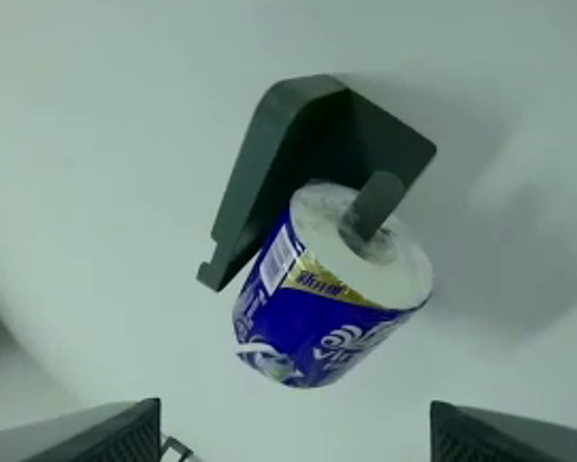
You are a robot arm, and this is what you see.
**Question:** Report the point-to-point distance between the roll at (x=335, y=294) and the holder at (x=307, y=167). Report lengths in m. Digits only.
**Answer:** 0.138

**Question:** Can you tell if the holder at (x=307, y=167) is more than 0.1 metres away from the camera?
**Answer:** yes

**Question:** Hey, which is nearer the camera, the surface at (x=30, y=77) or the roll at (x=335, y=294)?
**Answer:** roll at (x=335, y=294)

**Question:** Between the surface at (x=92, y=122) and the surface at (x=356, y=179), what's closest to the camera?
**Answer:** surface at (x=356, y=179)

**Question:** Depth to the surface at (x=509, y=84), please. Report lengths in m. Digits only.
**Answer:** 0.170

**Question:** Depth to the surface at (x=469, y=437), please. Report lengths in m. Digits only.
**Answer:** 0.056

